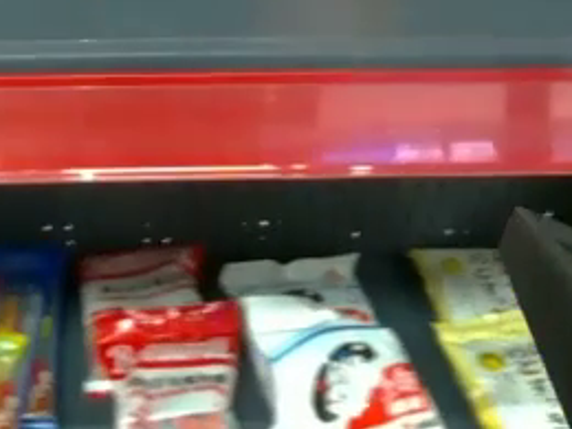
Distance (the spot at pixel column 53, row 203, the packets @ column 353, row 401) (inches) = 12.1
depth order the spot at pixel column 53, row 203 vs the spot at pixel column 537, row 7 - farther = spot at pixel column 53, row 203
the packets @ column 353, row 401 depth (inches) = 21.9
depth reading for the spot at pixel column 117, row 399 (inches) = 21.7
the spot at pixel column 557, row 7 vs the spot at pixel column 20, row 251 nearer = spot at pixel column 557, row 7
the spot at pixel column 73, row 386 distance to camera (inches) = 22.8
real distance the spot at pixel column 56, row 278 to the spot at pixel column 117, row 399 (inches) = 5.6
